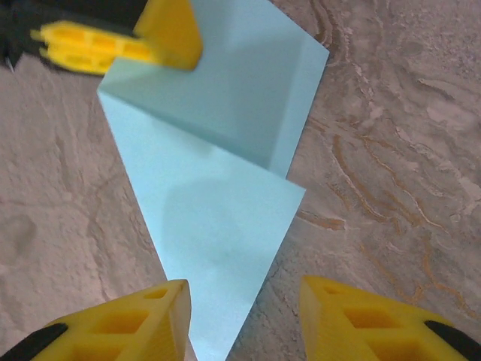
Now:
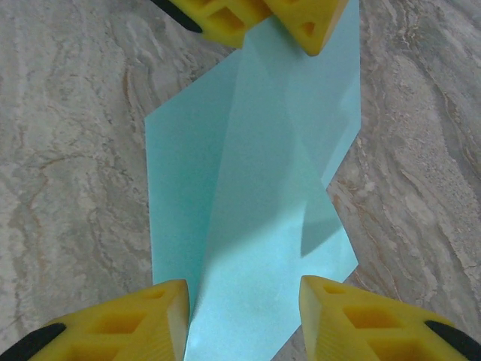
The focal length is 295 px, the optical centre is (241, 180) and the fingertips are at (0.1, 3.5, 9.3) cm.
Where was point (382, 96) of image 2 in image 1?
[386, 5]
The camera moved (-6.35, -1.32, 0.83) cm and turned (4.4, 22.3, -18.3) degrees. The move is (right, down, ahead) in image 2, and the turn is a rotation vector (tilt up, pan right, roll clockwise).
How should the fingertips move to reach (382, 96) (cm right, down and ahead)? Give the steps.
Same point in image 1: (386, 5)
Lens distortion: small
Corrected for the turn = (386, 5) rotated by (-4.4, -22.3, 18.3) degrees = (296, 82)
Parallax in x = 296 - 382 = -86 px
Pixels from centre = 296 - 241 = 55 px
Depth = (focal length * move right - pixels from centre * move ahead) / parallax = (295 * (-6.35) - 55 * 0.83) / (-86) = (-1873.25 - 45.65) / (-86) = -1918.9 / (-86) = 22.3 cm
Right of the camera = (x - centre x) * depth / focal length = (382 - 241) * 22.3 / 295 = 10.7 cm
Down from the camera = (y - centre y) * depth / focal length = (96 - 180) * 22.3 / 295 = -6.3 cm
From the fingertips = (right, down, depth) - fingertips = (10.7, -6.3, 22.3) - (0.1, 3.5, 9.3) = (10.6, -9.8, 13.0) cm
Between the fingers? no
